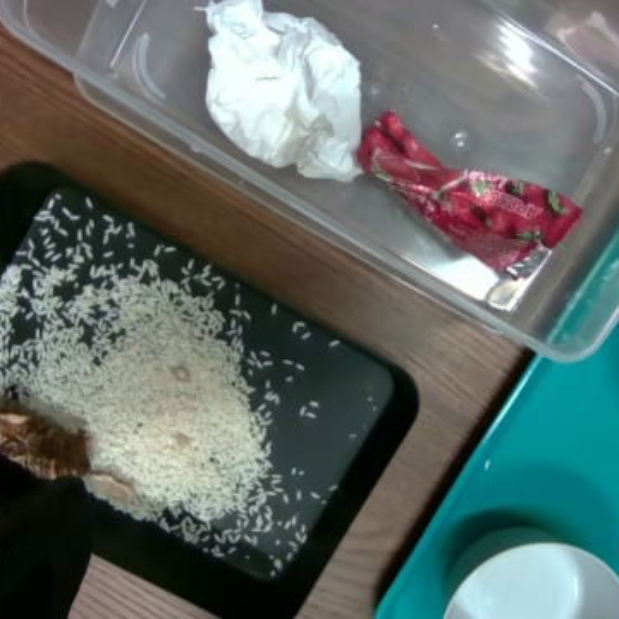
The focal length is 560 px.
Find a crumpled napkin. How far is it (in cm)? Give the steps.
Pixel: (277, 86)
Endpoints: (207, 91), (360, 91)
Apparent size = 360 - 207 = 153 px
Physical size ≈ 8.5 cm
Depth = focal length * physical size / apparent size = 560 * 8.5 / 153 = 31.1 cm
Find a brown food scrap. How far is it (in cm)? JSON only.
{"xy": [35, 437], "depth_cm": 33.3}
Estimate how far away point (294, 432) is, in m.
0.361
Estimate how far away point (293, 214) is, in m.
0.350
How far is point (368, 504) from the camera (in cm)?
37.2
